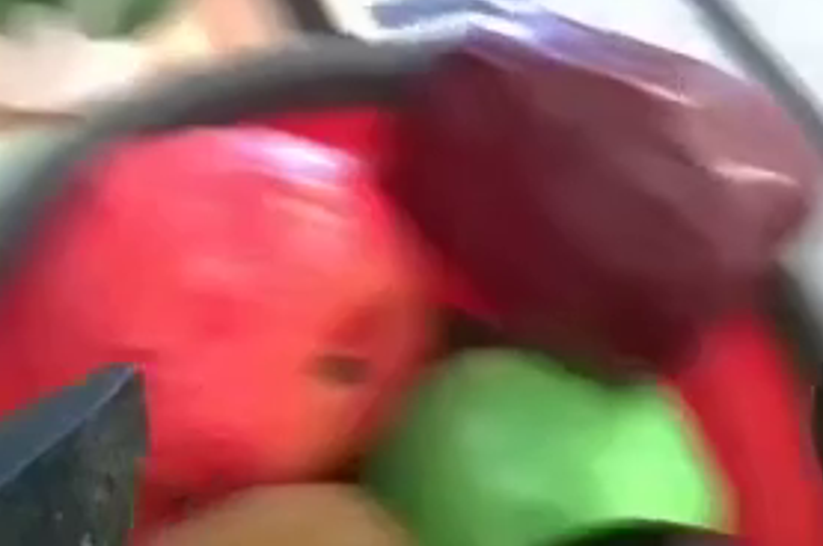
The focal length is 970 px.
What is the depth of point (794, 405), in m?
0.21
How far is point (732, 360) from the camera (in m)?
0.22
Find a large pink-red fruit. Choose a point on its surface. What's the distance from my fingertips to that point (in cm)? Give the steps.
Where the fingertips would meet: at (507, 412), depth ≈ 10.9 cm
Large pink-red fruit: at (601, 170), depth ≈ 17.1 cm
Forward = object depth − fingertip depth = 17.1 − 10.9 = 6.2 cm
Right of the fingertips ≈ 2.3 cm
Down from the fingertips ≈ -3.2 cm
Straight-line distance = √(forward² + right² + down²) = √(6.2² + 2.3² + (-3.2)²) = 7.3 cm
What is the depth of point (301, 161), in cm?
18.2
